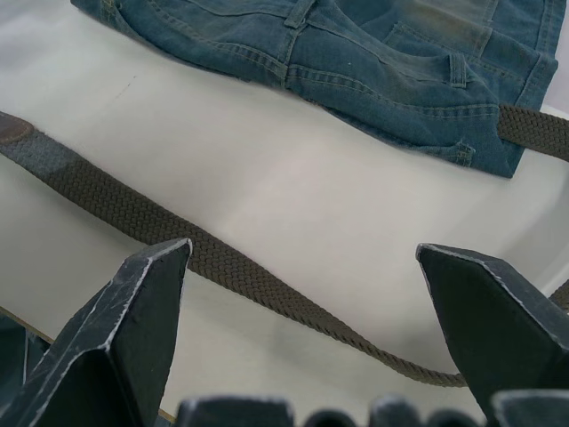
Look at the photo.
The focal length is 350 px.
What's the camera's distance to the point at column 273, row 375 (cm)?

19.1

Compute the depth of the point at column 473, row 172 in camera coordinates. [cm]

26.5

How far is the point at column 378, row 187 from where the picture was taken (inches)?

10.0

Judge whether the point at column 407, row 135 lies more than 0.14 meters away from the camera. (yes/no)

Yes.

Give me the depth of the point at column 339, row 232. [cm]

23.4

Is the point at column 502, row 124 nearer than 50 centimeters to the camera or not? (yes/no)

Yes.

